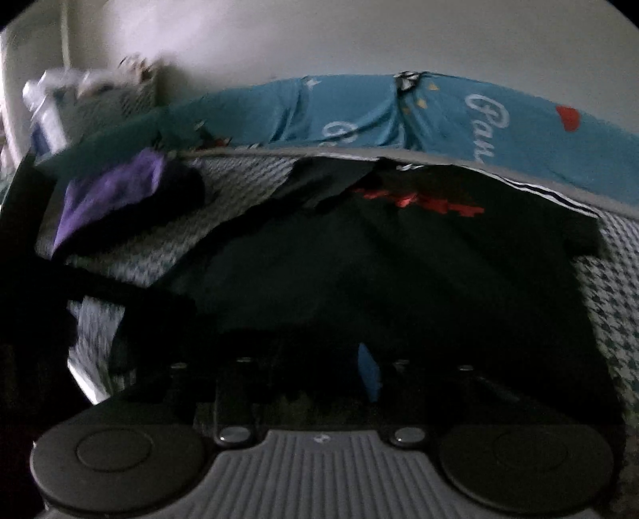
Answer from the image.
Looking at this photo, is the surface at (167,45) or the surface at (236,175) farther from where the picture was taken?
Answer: surface at (167,45)
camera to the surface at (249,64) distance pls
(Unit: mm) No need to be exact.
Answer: 623
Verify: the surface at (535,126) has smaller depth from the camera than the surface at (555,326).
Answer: no
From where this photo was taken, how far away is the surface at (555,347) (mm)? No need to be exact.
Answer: 174
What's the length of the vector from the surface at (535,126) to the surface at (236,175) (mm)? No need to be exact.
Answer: 554
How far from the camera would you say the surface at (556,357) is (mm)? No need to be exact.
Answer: 166
